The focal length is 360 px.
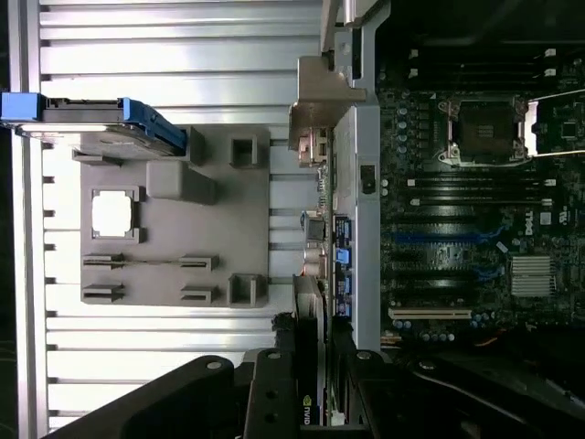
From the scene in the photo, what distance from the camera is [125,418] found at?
7.5cm

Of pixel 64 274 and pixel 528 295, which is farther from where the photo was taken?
pixel 64 274

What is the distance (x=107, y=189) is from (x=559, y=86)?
51.1cm

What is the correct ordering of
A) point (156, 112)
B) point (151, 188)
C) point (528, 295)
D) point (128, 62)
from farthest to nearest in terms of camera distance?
point (128, 62) > point (528, 295) > point (156, 112) > point (151, 188)

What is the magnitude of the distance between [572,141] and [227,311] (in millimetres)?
428

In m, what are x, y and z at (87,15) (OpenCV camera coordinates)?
(-0.241, -0.247, 0.420)

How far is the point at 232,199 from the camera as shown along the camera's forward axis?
412mm

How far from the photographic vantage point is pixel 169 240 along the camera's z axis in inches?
16.30

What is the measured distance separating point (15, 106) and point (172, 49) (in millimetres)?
208

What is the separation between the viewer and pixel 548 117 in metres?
0.388

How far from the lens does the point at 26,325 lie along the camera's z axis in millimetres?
428

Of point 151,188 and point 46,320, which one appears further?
point 46,320

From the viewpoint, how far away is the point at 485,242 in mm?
393

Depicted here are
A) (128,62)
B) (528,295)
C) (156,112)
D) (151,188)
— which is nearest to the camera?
(151,188)

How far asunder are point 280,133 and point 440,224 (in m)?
0.205

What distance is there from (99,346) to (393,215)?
1.236 feet

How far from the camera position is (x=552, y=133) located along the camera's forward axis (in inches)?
15.29

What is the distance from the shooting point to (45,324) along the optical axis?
16.89 inches

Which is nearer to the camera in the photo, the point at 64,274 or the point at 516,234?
the point at 516,234

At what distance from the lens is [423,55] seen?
0.385m

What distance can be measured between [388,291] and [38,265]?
411 millimetres

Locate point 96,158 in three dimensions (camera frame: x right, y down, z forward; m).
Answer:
(-0.205, -0.069, 0.375)

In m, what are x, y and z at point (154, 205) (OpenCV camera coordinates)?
(-0.159, -0.021, 0.414)
